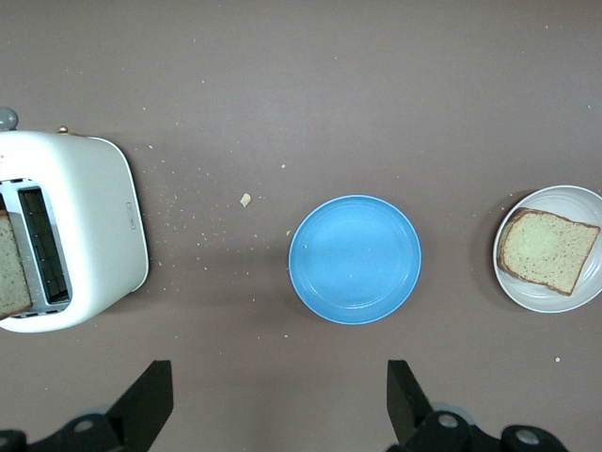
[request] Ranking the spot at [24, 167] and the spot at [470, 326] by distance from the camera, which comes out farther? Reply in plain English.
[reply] Checking the spot at [24, 167] against the spot at [470, 326], the farther from the camera turns out to be the spot at [470, 326].
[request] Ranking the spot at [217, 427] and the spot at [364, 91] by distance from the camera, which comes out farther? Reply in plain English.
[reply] Checking the spot at [217, 427] against the spot at [364, 91], the farther from the camera turns out to be the spot at [217, 427].
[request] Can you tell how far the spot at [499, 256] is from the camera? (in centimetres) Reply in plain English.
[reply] The range from the camera to the spot at [499, 256] is 56.0 centimetres.
